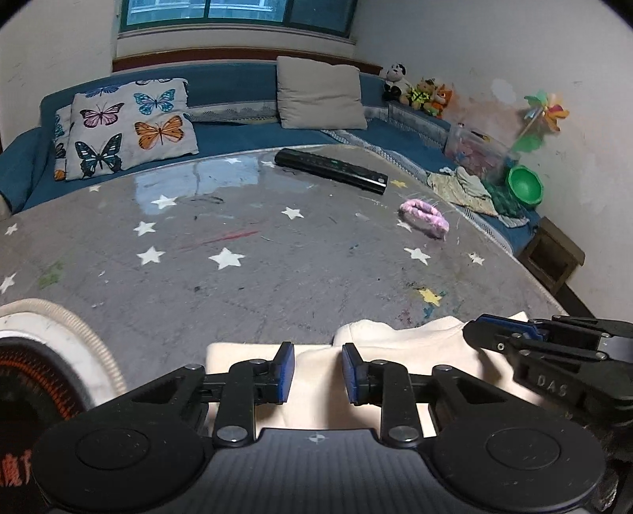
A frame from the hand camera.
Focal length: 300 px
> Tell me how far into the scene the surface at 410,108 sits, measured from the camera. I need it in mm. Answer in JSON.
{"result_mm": 1787}
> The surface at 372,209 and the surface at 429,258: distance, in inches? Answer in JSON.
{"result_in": 3.9}
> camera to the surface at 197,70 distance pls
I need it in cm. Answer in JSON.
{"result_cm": 119.7}
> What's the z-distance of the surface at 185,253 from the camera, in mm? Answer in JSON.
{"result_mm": 248}
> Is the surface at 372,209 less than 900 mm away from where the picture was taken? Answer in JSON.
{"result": true}
